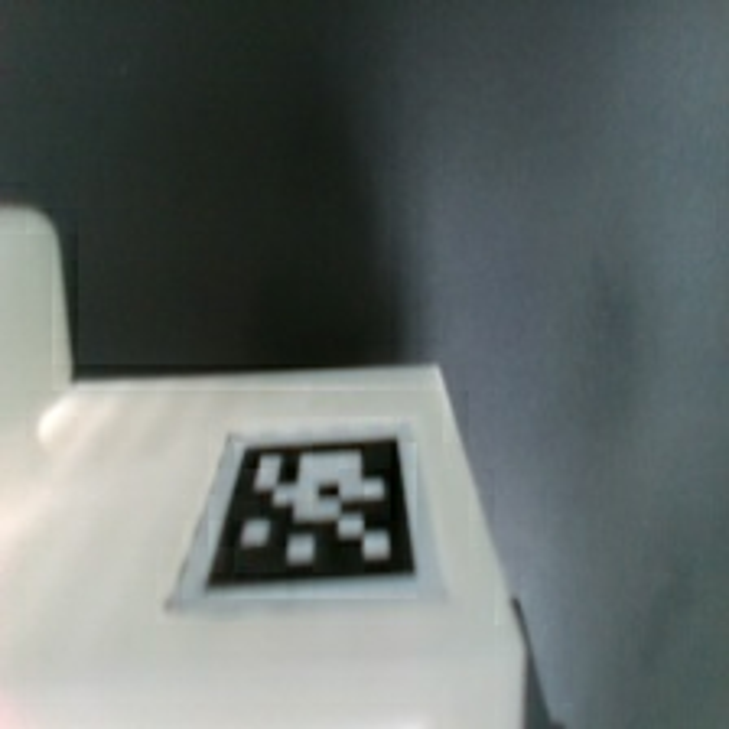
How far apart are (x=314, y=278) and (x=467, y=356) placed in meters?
0.03

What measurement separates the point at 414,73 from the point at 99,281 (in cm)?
5.9

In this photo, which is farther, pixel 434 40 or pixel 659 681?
pixel 659 681

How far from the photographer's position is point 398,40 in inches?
3.42

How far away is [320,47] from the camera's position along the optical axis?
0.09 meters

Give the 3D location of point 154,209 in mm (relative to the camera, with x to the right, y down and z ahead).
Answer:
(-37, -15, 89)

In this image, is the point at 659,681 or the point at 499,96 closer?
the point at 499,96

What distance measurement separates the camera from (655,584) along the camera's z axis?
0.348ft

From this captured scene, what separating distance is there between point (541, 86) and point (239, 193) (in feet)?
0.17

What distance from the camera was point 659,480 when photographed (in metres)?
0.10

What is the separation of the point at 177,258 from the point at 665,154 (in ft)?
0.29

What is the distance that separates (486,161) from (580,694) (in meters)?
0.07

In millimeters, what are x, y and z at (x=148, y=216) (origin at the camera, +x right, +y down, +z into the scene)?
(-38, -14, 90)

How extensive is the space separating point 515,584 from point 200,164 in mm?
76

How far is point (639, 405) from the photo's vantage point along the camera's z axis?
9.9 cm

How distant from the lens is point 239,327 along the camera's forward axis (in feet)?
0.31

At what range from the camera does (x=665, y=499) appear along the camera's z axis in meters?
0.10

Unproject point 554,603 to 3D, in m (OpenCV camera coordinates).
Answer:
(0.038, 0.028, 0.106)

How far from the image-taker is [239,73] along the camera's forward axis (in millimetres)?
86

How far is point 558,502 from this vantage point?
0.335 feet
